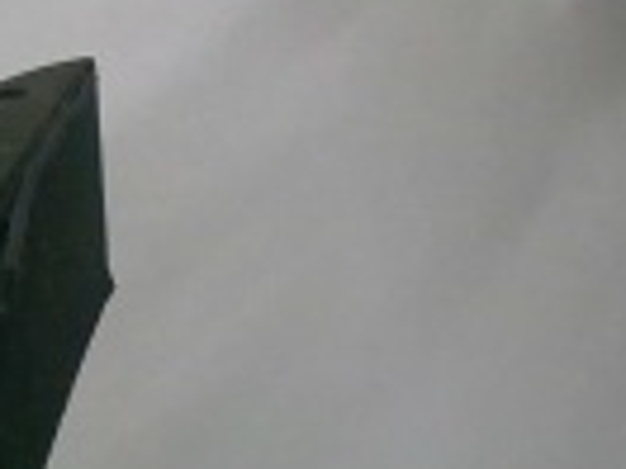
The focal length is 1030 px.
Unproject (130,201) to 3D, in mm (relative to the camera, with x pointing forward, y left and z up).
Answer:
(189, 34, 6)

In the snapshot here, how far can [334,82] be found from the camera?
21.4cm

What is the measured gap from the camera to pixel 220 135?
0.20 metres

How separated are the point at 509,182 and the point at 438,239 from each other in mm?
23

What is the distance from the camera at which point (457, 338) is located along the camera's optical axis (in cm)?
19.8

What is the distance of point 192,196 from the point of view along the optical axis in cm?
19.3

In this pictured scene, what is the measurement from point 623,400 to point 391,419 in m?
0.05

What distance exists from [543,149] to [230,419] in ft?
0.31

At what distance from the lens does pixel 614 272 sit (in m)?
0.22

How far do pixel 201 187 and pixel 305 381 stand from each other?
41 millimetres

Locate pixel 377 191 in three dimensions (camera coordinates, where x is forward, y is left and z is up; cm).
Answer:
(20.6, -1.3, 0.9)

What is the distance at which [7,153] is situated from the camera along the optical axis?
85mm

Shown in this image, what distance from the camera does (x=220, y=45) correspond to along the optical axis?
20.9cm

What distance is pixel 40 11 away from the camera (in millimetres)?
199

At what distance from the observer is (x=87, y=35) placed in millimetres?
200

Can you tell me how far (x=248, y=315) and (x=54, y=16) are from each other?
0.07 m

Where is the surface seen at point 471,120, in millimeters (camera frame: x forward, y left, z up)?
(221, -34, 25)
